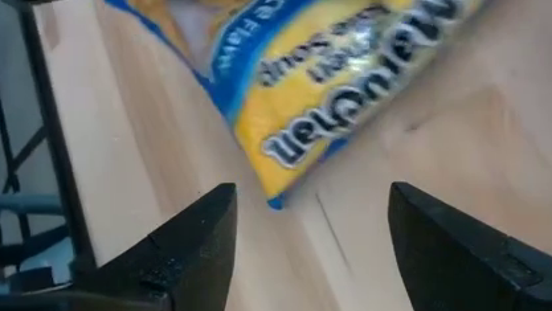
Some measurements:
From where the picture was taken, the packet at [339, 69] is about 13.9 cm away.
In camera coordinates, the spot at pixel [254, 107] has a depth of 15.7 cm.
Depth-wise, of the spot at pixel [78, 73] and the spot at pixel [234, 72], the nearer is the spot at pixel [234, 72].
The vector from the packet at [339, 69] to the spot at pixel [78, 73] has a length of 20.6 cm.
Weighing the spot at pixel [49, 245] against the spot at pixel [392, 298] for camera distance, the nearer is the spot at pixel [392, 298].
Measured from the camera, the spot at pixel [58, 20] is 29.8 cm away.
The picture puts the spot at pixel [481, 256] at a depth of 7.0 cm.
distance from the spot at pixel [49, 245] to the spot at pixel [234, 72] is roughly 79.9 cm
